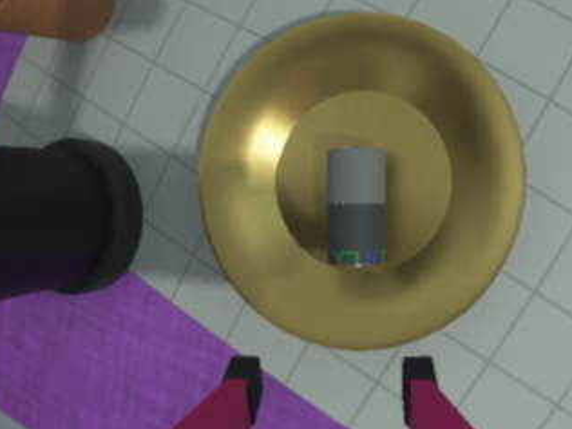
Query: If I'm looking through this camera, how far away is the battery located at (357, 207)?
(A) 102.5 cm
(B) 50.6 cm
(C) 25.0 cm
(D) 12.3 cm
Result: C
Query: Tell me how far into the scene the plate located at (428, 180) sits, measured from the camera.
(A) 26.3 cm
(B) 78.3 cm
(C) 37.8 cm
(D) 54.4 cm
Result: A
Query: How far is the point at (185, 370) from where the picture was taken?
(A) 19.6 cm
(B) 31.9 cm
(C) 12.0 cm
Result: B
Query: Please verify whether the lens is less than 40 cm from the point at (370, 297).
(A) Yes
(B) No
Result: A
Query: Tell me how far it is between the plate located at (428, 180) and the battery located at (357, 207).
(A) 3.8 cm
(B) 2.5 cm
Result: A
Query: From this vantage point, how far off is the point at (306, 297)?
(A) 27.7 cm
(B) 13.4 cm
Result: A
